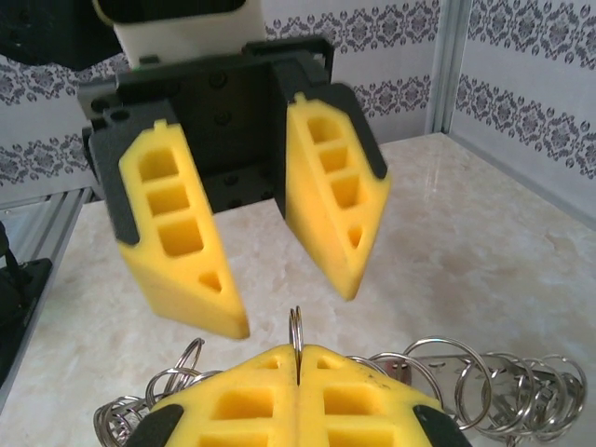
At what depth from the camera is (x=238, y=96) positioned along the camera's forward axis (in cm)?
13.6

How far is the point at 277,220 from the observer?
55.5 cm

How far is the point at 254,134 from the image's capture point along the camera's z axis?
0.495 ft

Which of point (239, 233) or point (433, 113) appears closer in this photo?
point (239, 233)

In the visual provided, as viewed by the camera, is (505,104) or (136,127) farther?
(505,104)

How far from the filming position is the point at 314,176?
4.50 inches

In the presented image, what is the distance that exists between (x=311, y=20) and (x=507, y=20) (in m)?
0.320

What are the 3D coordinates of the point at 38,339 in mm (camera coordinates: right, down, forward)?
(-293, 126, 409)

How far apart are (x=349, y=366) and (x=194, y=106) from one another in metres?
0.103

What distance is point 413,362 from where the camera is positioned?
30.7 centimetres

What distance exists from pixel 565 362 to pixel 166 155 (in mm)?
393

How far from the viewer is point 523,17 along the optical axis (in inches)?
22.00

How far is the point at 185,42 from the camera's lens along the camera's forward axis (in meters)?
0.134

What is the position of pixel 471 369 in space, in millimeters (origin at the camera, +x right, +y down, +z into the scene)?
(151, 124, 317)

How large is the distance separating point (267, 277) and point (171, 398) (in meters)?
0.394

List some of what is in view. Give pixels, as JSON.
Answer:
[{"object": "keyring", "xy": [452, 372]}]

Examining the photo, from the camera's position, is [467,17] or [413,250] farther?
[467,17]

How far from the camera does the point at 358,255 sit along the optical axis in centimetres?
10.6
